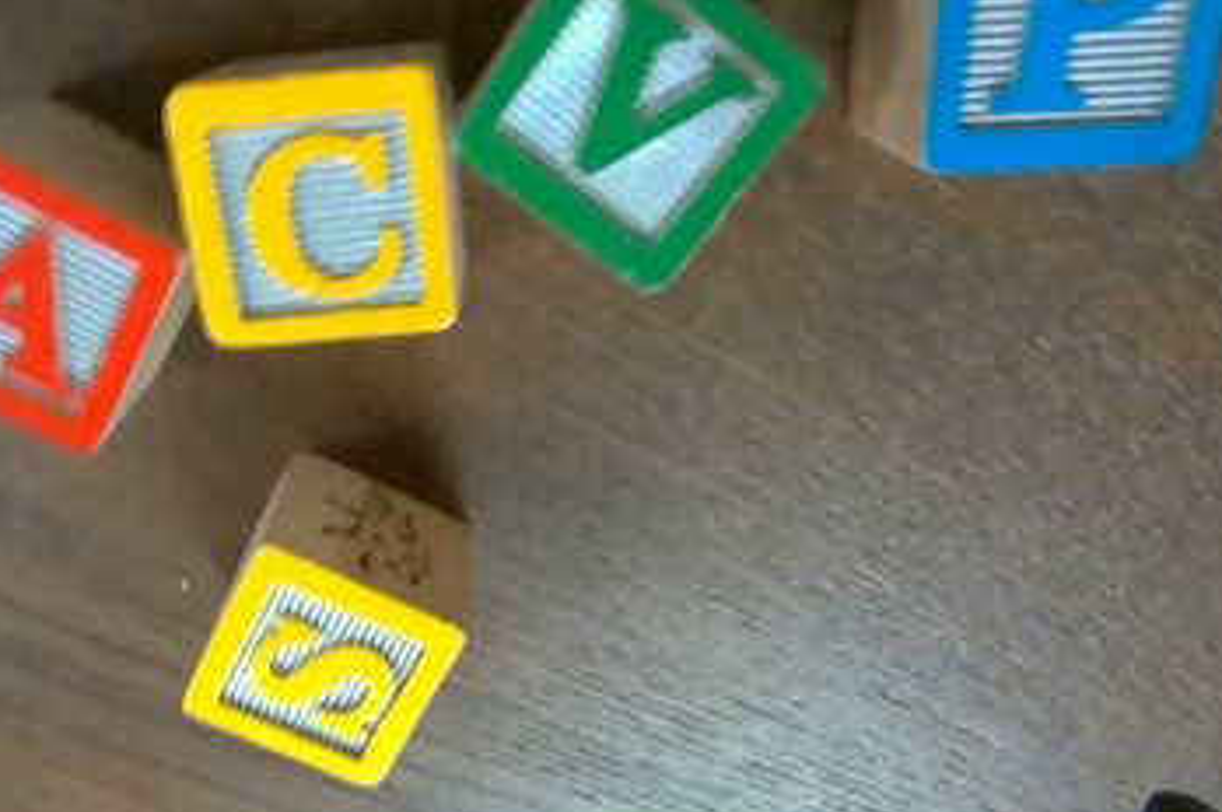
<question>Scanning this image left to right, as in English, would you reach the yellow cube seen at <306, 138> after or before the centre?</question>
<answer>before</answer>
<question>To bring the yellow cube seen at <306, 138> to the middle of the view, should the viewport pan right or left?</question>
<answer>left</answer>
